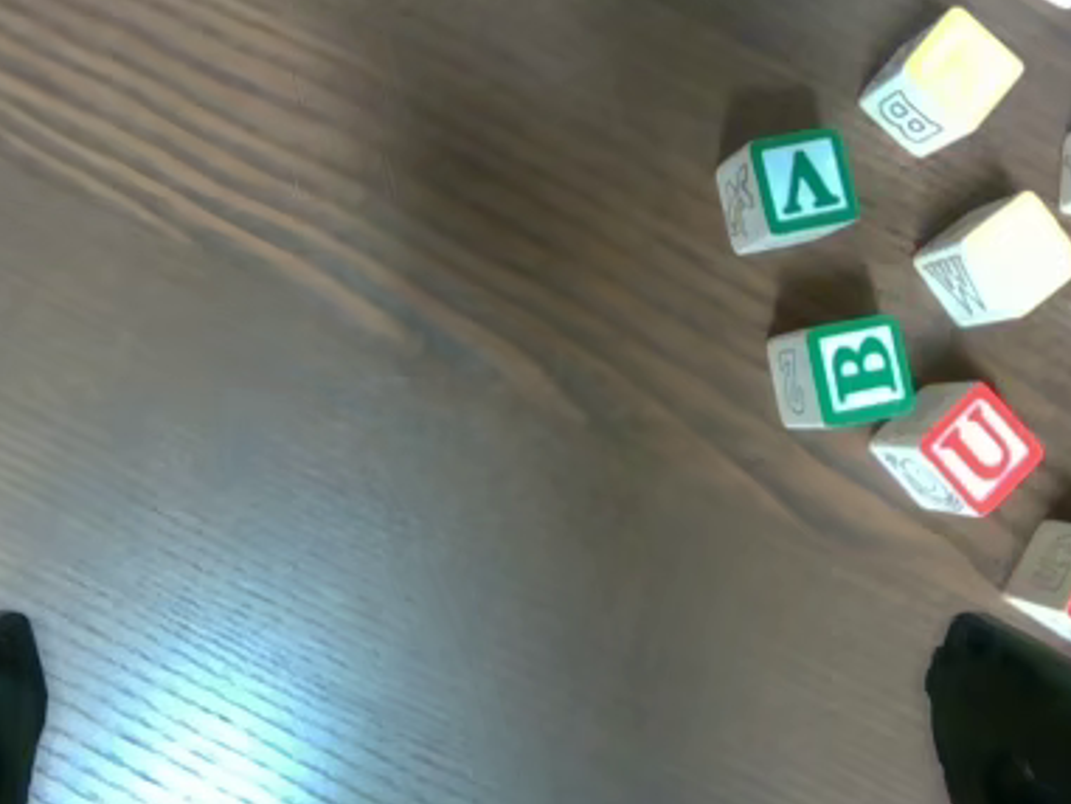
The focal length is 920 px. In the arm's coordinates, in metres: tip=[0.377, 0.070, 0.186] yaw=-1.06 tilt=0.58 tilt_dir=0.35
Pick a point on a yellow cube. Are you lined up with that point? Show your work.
Yellow cube: pixel (937, 88)
Spot straight below the gripper: (409, 522)
Error right in the image ≈ 0.161 m
Error up in the image ≈ 0.136 m
Image right, in the arm's axes = (cos(yaw), sin(yaw)) = (cos(-1.06), sin(-1.06)) = (0.489, -0.872)
Image up, in the arm's axes = (-sin(yaw), cos(yaw)) = (0.872, 0.489)
Move = error right × image right + error up × image up = 0.161 × (0.489, -0.872) + 0.136 × (0.872, 0.489) = (0.197, -0.074) m
Goal = tip + move = (0.377, 0.070) + (0.197, -0.074) = (0.574, -0.004) m
Length of the move = √(0.197² + (-0.074)²) = 0.210 m
Lined up (within 0.02 m)? 0.210 ≥ 0.02, so no
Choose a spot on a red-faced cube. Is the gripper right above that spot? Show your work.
Red-faced cube: pixel (957, 451)
Spot straight below the gripper: (409, 522)
Error right in the image ≈ 0.162 m
Error up in the image ≈ 0.024 m
Image right, in the arm's axes = (cos(yaw), sin(yaw)) = (cos(-1.06), sin(-1.06)) = (0.489, -0.872)
Image up, in the arm's axes = (-sin(yaw), cos(yaw)) = (0.872, 0.489)
Move = error right × image right + error up × image up = 0.162 × (0.489, -0.872) + 0.024 × (0.872, 0.489) = (0.100, -0.130) m
Goal = tip + move = (0.377, 0.070) + (0.100, -0.130) = (0.477, -0.060) m
Length of the move = √(0.100² + (-0.130)²) = 0.164 m
Lined up (within 0.02 m)? 0.164 ≥ 0.02, so no
